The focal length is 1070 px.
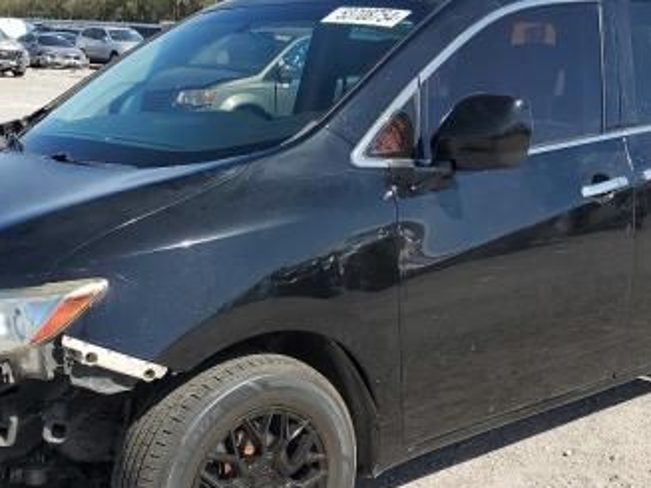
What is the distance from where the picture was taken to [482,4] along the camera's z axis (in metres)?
3.90

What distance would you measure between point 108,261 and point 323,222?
2.33 feet

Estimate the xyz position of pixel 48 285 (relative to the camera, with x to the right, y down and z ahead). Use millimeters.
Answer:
(-739, 113, 2880)

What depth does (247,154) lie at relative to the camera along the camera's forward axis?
3423 mm

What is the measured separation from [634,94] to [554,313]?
1.03 meters

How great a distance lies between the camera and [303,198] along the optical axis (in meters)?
3.32

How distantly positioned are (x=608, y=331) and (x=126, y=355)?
7.14ft

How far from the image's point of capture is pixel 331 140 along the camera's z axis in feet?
11.4

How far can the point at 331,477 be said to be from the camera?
342 centimetres

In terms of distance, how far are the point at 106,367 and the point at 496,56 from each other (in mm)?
1887

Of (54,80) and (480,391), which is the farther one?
(54,80)

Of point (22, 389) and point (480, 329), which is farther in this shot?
point (480, 329)

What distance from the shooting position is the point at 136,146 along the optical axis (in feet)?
12.4

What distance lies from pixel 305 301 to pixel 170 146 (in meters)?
0.81

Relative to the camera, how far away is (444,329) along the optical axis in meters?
3.66

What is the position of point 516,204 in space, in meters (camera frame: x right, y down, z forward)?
(0.68, -0.14, 3.85)

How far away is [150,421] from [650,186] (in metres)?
2.36

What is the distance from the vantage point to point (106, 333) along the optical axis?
2907mm

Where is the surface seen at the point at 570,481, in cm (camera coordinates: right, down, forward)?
(101, 97, 434)

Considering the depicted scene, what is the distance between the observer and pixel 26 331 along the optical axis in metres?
2.84

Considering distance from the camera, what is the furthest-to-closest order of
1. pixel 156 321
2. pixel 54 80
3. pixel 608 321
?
pixel 54 80
pixel 608 321
pixel 156 321

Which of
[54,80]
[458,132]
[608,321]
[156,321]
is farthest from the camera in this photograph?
[54,80]
